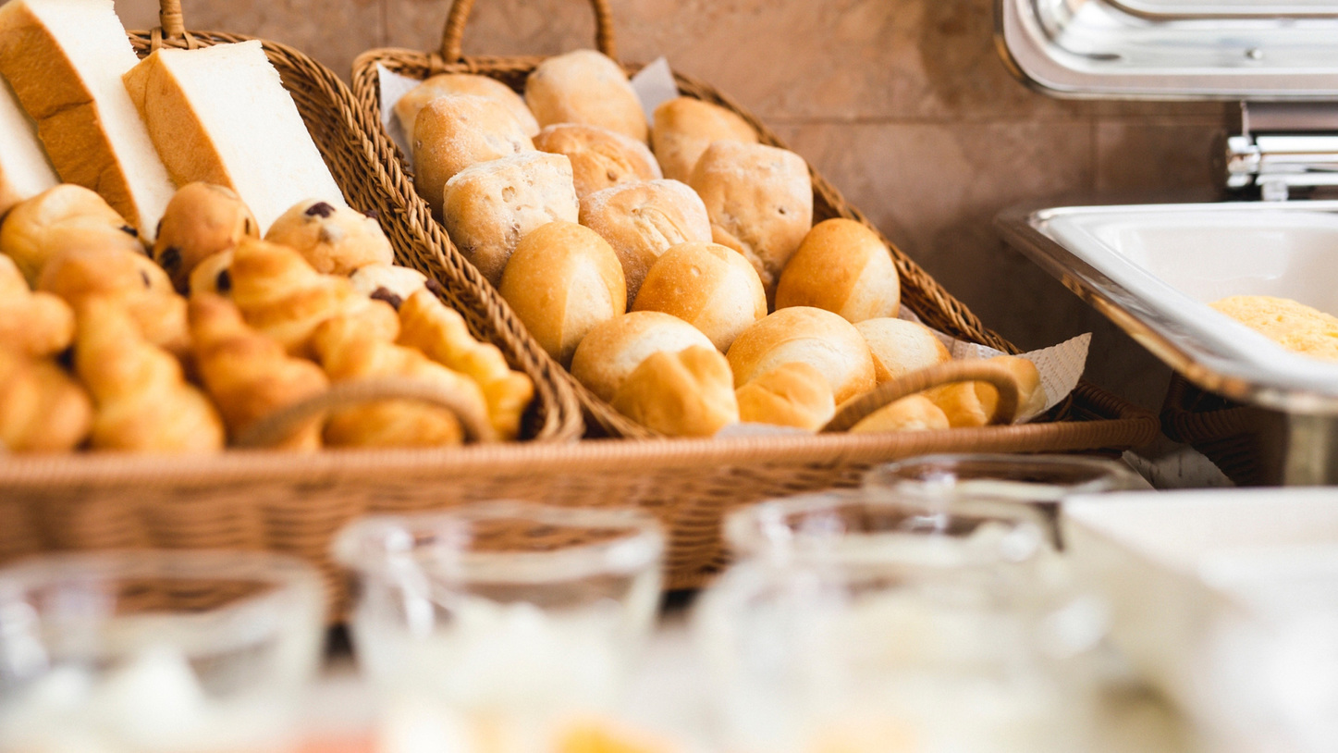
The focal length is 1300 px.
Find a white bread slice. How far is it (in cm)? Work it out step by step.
Location: (232, 126)
Edges: (143, 59), (341, 203)
Apparent size = √((341 − 143)² + (203 − 59)²) = 245 px
Physical size ≈ 11.1 cm
Distance = focal length × physical size ÷ apparent size = 1300 × 11.1 ÷ 245 = 58.9 cm
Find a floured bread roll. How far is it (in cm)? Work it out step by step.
Location: (756, 203)
Edges: (724, 141), (787, 261)
Apparent size = √((787 − 724)² + (261 − 141)²) = 136 px
Physical size ≈ 7.0 cm
Distance = focal length × physical size ÷ apparent size = 1300 × 7.0 ÷ 136 = 66.9 cm
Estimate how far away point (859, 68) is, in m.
0.858
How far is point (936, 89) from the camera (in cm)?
86.8
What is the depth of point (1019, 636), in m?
0.331
